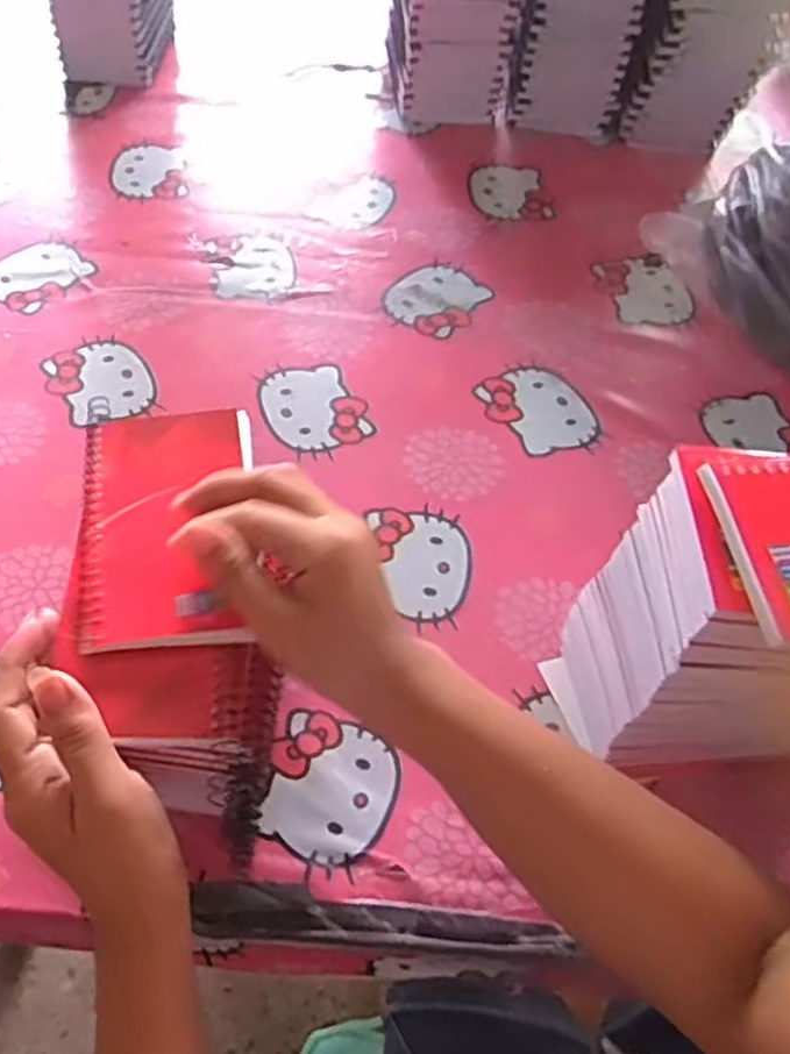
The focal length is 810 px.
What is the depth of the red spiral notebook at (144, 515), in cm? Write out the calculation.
Opposite edges: (165, 414), (165, 648)
Physical size ≈ 11.4 cm
Size in pixels = 648 − 414 = 234 px
Depth = focal length × physical size ÷ size in pixels = 810 × 11.4 ÷ 234 = 39.5 cm
